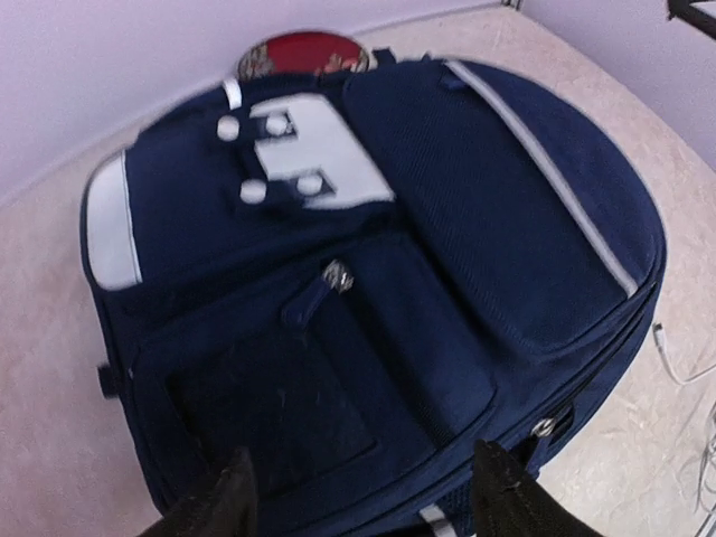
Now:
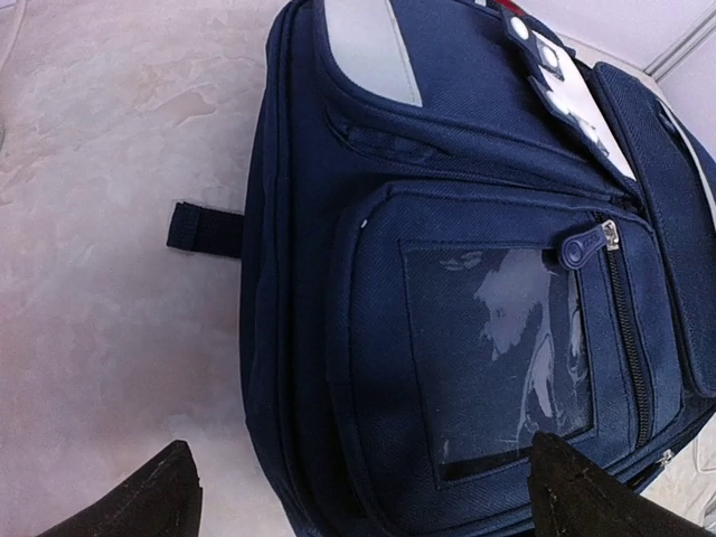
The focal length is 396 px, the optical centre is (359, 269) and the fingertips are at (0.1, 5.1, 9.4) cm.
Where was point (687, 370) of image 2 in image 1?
[498, 343]
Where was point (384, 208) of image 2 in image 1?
[140, 359]
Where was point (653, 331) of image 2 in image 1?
[417, 339]
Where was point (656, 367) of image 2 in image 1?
[427, 372]
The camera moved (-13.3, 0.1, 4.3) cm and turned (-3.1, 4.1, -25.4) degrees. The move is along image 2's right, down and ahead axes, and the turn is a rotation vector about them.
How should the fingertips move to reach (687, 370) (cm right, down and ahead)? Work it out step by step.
In image 1: (498, 343)
Lens distortion: too large to triangulate
Depth by eye ~ 14.9 cm
Right of the camera ~ 16.9 cm
Down from the camera ~ 5.2 cm
Offset = (right, down, depth) - fingertips = (16.9, 5.2, 14.9) - (0.1, 5.1, 9.4) = (16.8, 0.1, 5.5) cm
Between the fingers? no
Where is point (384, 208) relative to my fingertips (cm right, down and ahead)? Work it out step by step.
In image 1: (140, 359)
Lens distortion: too large to triangulate
Depth by eye ~ 12.6 cm
Right of the camera = (x - centre x) * depth / focal length = (384 - 359) * 12.6 / 396 = 0.8 cm
Down from the camera = (y - centre y) * depth / focal length = (208 - 269) * 12.6 / 396 = -1.9 cm
Offset = (right, down, depth) - fingertips = (0.8, -1.9, 12.6) - (0.1, 5.1, 9.4) = (0.7, -7.0, 3.2) cm
Between the fingers? no
